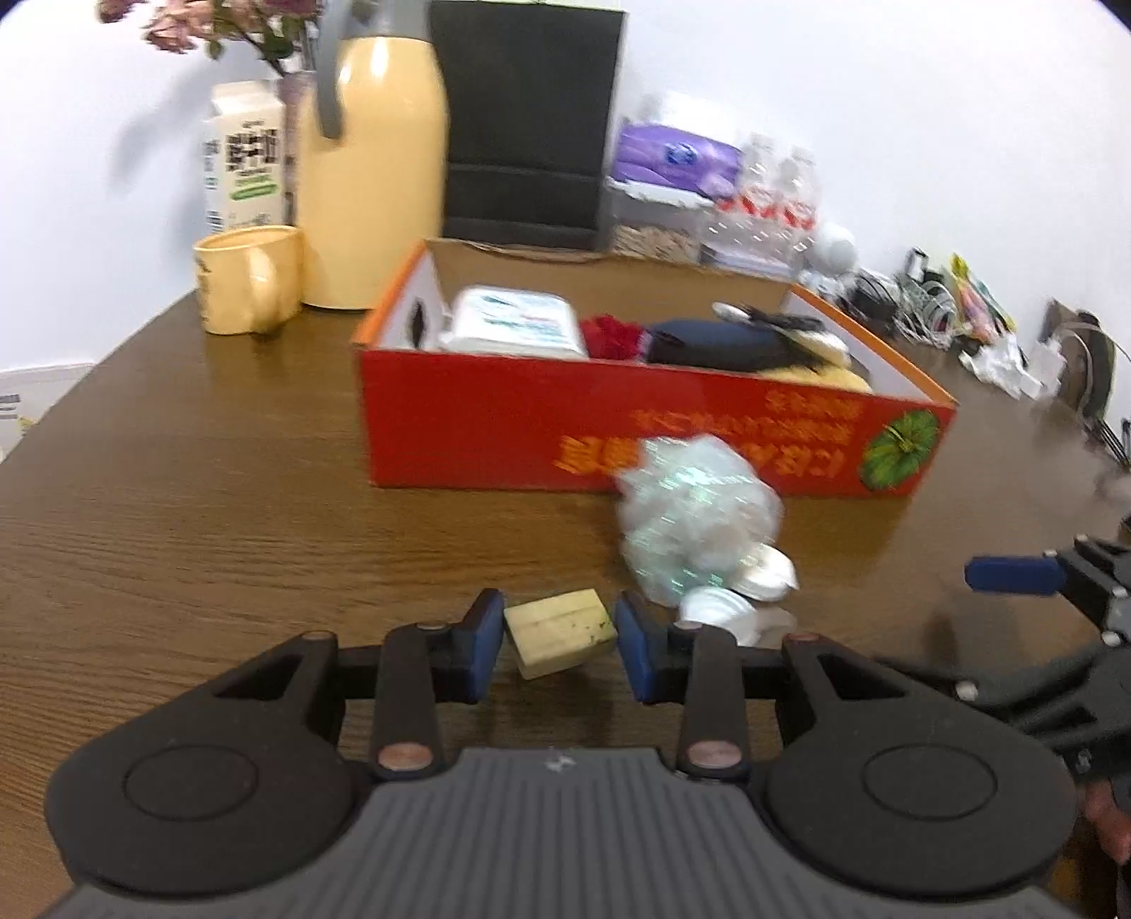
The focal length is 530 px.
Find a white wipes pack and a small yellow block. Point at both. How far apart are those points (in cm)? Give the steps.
White wipes pack: pixel (512, 322), depth ≈ 23.3 cm
Small yellow block: pixel (558, 630), depth ≈ 14.4 cm
Gap in the image plane ≈ 11.5 cm
Depth gap = 23.3 - 14.4 = 8.9 cm
Straight-line distance = √(gap in the image plane² + depth gap²) = √(11.5² + 8.9²) = 14.5 cm
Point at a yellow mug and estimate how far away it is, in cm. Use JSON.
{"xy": [247, 288], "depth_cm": 34.7}
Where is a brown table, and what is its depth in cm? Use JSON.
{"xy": [184, 510], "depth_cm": 20.5}
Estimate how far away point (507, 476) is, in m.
0.239
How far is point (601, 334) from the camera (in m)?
0.316
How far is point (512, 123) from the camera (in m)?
0.468
